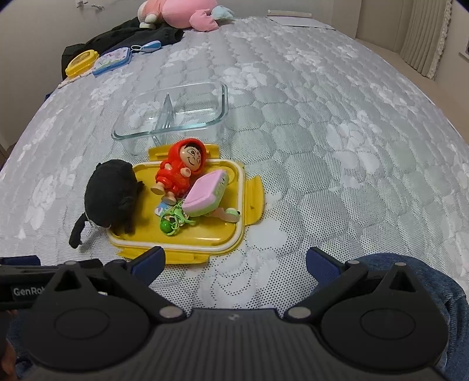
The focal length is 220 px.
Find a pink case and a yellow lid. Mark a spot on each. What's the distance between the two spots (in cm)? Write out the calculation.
Pink case: pixel (202, 200), depth ≈ 22.0 cm
Yellow lid: pixel (83, 61), depth ≈ 58.1 cm
Gap in the image plane ≈ 78.8 cm
Depth gap = 58.1 − 22.0 = 36.1 cm
Total distance = √(gap in the image plane² + depth gap²) = √(78.8² + 36.1²) = 86.7 cm
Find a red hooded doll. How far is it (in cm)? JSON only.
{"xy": [186, 155], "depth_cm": 26.0}
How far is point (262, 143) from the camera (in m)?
0.332
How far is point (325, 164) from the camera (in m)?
0.303
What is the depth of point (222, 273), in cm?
22.9
